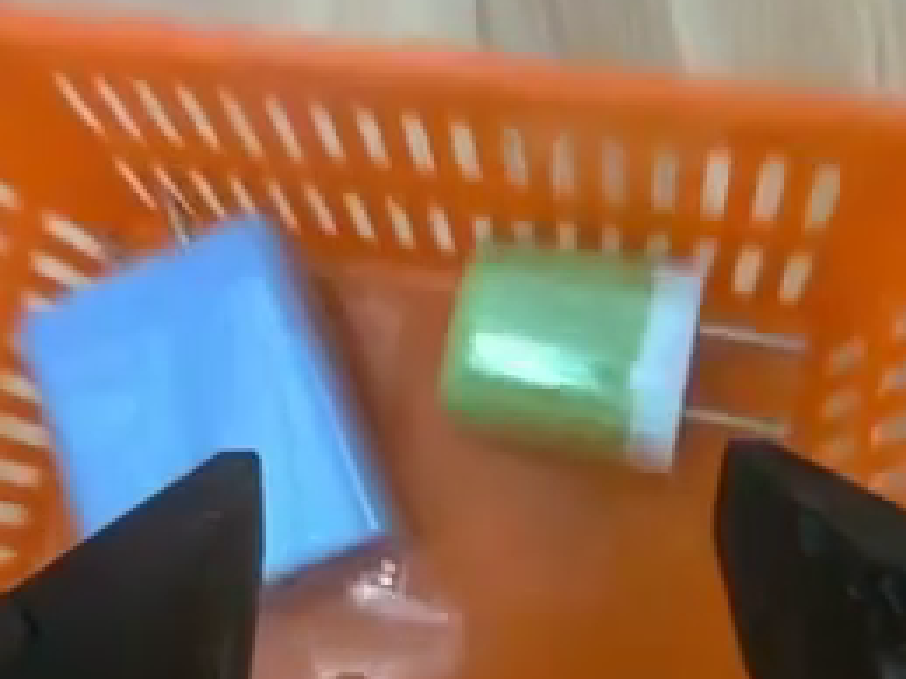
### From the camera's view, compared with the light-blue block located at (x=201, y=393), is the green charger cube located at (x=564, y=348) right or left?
right

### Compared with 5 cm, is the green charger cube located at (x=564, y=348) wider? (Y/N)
N

